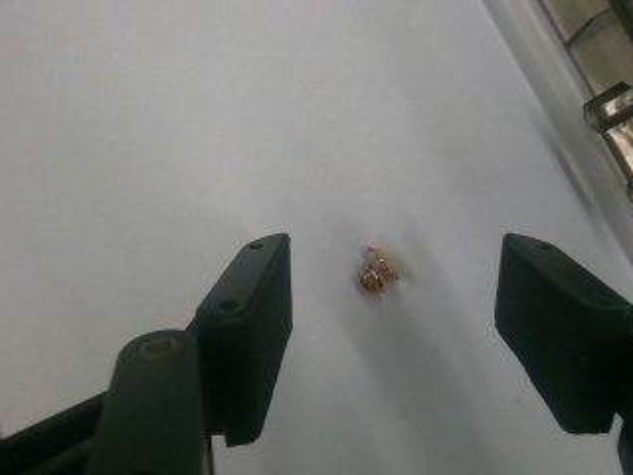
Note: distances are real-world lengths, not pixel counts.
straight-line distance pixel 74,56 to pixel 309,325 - 117 mm
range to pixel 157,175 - 143 mm
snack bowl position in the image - no snack bowl in this image
